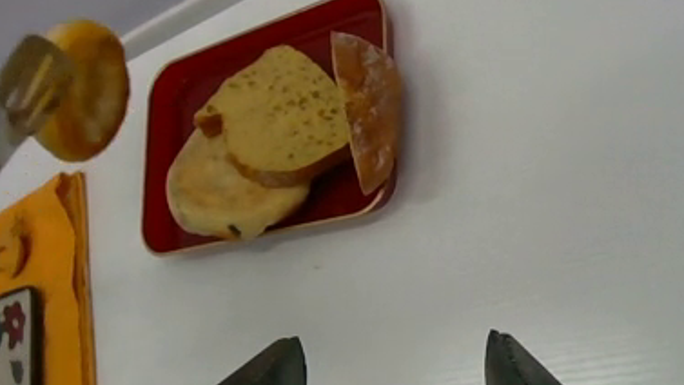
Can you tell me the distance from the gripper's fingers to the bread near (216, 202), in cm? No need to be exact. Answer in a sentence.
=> The gap is 36 cm.
